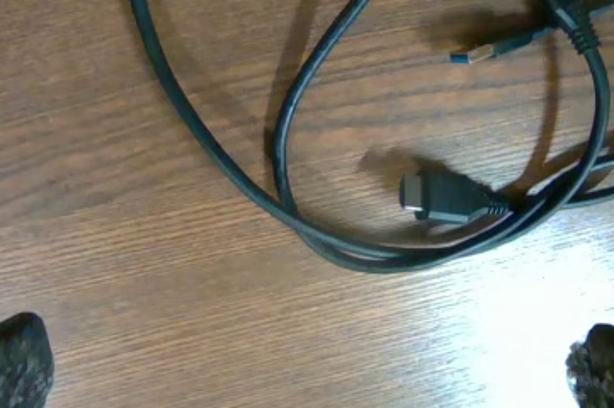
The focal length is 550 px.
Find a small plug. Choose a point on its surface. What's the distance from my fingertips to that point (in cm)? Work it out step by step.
Where the fingertips would meet: at (320, 349), depth ≈ 9.5 cm
Small plug: at (444, 196), depth ≈ 22.2 cm
Ahead = object depth - fingertip depth = 22.2 - 9.5 = 12.7 cm
Right of the fingertips ≈ 4.9 cm
Down from the fingertips ≈ -1.7 cm
Total distance = √(ahead² + right² + down²) = √(12.7² + 4.9² + (-1.7)²) = 13.7 cm
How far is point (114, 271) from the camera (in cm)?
21.6
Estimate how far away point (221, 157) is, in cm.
21.1
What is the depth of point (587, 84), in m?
0.243
